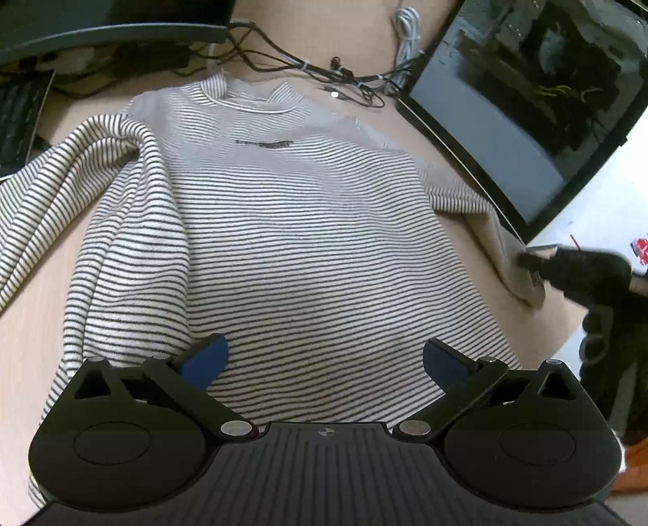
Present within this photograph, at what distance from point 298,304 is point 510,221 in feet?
1.025

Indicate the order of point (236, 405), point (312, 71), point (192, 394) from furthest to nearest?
point (312, 71) → point (236, 405) → point (192, 394)

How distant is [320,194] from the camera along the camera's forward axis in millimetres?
240

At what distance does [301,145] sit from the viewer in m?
0.272

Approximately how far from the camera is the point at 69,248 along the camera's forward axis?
0.139 metres

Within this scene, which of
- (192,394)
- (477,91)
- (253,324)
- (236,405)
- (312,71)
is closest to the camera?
(192,394)

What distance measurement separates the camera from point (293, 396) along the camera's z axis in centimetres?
14.1

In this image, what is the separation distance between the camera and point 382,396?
0.510ft

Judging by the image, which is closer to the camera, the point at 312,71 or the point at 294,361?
the point at 294,361

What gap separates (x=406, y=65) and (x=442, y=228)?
38.0 cm

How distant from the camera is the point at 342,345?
16.7 centimetres

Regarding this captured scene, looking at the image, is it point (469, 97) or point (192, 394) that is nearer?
point (192, 394)

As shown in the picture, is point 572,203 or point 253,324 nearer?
point 253,324

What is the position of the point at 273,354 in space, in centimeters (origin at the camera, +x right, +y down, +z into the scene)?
(-2.5, 4.5, 15.0)

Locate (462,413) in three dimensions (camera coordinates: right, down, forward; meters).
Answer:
(0.035, 0.036, 0.064)

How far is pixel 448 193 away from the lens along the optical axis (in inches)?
11.71

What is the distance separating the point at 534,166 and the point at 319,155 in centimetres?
26.4

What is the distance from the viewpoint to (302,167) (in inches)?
9.89

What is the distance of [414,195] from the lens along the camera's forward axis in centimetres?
28.6

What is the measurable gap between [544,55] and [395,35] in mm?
279

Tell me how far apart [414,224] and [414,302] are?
0.282 feet

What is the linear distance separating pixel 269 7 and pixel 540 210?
0.468 meters

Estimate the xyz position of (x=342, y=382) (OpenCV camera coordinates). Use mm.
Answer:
(10, 61, 154)
